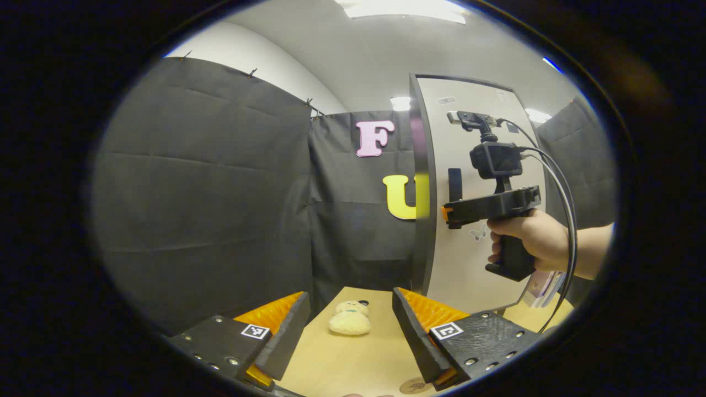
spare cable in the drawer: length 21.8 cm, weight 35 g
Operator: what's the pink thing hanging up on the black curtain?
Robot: a letter f
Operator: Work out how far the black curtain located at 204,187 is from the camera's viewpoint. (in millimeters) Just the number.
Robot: 557
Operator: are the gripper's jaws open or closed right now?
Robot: the jaws are open.
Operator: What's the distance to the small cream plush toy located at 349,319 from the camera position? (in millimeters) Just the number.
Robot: 520
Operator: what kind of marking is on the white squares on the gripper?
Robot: a black and white square tag pattern
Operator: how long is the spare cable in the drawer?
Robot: 21.8 cm
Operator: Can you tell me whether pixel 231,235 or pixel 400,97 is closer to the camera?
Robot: pixel 231,235
